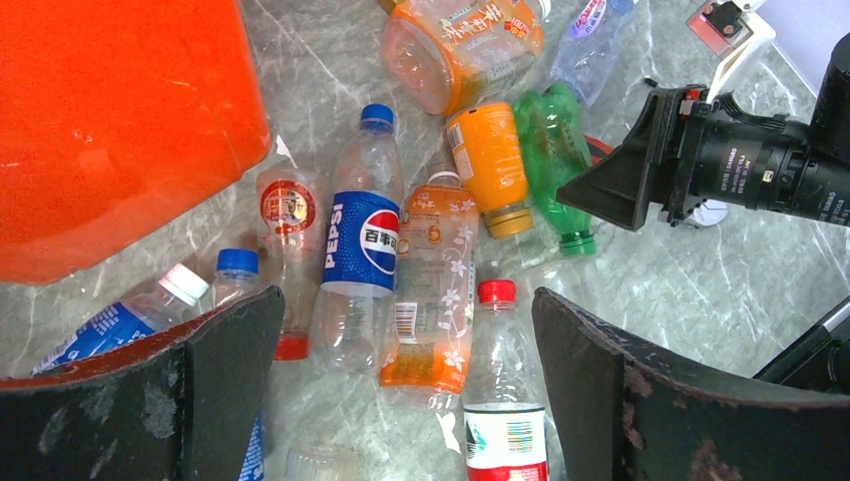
To put the green bottle at x=556, y=152 at the image centre by sliding the object itself, should it move right or left?
Answer: left
If the robot pushed the green bottle at x=556, y=152 sideways toward the Pepsi bottle at x=352, y=308, would it push to the left or right, as seen by the camera?
Answer: left
Would nudging the Pepsi bottle at x=352, y=308 a little to the right in the camera's view make the gap between the Pepsi bottle at x=352, y=308 and the gripper larger or smaller?
Answer: smaller
